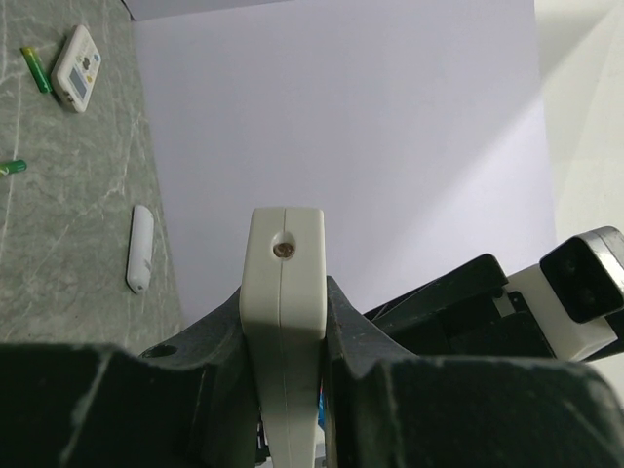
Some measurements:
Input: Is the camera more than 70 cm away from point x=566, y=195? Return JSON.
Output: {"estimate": true}
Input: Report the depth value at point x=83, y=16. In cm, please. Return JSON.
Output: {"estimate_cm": 53.6}
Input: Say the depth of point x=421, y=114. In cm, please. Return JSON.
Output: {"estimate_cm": 83.2}
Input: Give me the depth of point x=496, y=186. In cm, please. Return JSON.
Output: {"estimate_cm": 84.6}
